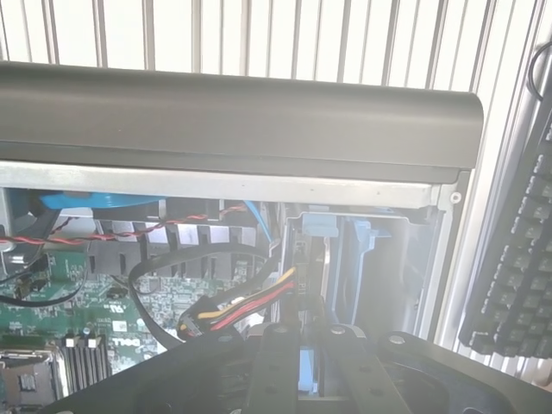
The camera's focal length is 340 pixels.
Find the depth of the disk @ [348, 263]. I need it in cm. 20.7
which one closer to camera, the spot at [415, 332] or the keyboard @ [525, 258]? spot at [415, 332]
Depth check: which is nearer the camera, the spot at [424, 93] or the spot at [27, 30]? spot at [424, 93]
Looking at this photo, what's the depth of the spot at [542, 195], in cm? 28.2
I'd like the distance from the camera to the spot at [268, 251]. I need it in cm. 21.9
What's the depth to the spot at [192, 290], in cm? 31.7
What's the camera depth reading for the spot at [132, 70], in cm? 13.3
